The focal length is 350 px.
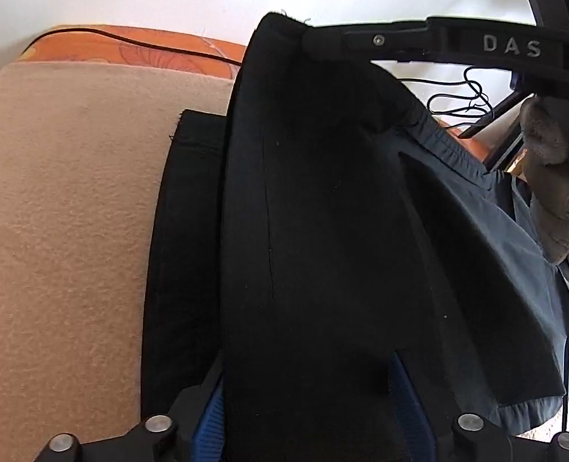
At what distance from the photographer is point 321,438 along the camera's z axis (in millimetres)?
109

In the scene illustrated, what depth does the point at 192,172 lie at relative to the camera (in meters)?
0.18

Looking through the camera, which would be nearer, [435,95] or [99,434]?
[99,434]

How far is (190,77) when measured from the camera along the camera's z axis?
0.24 m

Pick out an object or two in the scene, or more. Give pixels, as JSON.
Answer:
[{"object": "grey-blue garment", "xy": [520, 231]}]

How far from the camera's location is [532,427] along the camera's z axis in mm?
148

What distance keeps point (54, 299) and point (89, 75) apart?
17.3 centimetres

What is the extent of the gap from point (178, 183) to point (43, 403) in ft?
0.39

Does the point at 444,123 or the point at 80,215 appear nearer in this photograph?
the point at 80,215

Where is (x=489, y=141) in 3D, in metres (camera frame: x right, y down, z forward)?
(0.321, -0.152, 0.469)

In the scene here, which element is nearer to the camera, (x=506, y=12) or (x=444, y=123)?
(x=506, y=12)

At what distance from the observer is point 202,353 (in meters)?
0.12

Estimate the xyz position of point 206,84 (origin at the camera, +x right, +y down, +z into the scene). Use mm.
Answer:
(-60, -111, 240)

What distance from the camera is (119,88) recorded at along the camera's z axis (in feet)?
0.67

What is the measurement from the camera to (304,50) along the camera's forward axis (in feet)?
0.48

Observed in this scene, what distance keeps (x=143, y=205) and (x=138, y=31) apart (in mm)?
229

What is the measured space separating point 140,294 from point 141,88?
0.508ft

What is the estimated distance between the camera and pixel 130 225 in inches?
5.83
